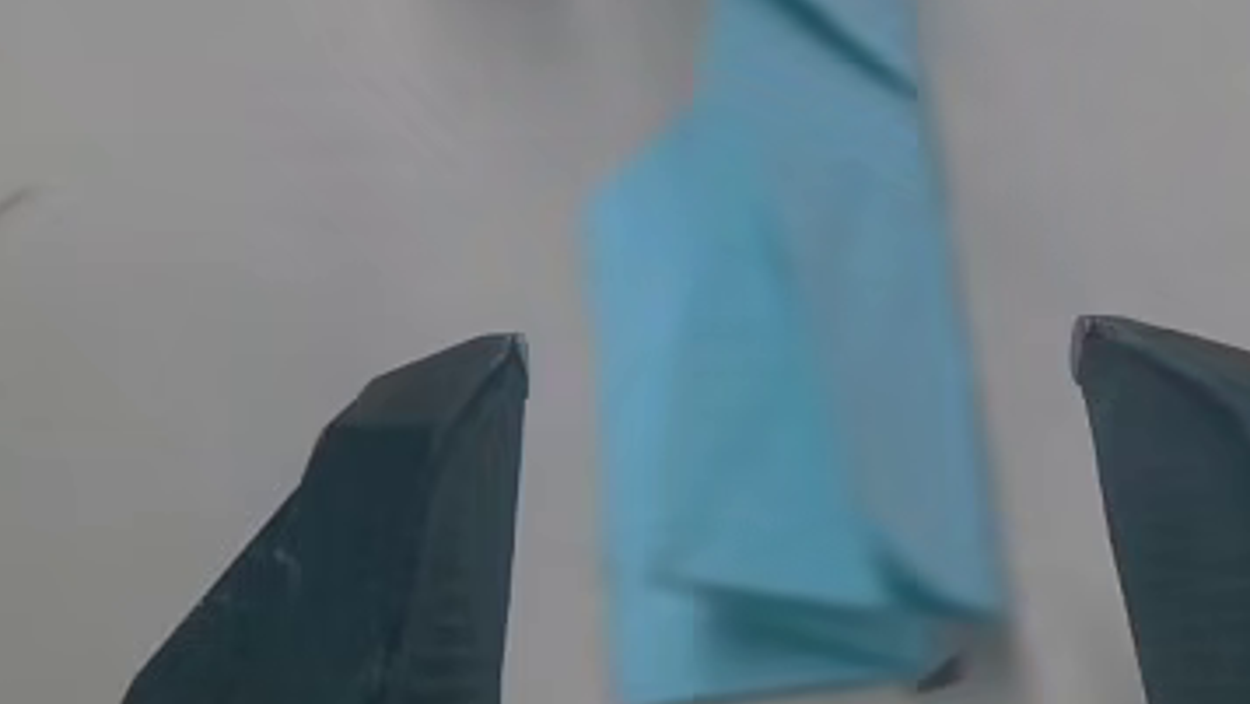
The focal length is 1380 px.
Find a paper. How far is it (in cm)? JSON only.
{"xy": [789, 415], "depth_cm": 16.2}
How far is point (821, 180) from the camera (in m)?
0.19
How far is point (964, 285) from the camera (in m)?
0.18
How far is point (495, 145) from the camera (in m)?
0.20
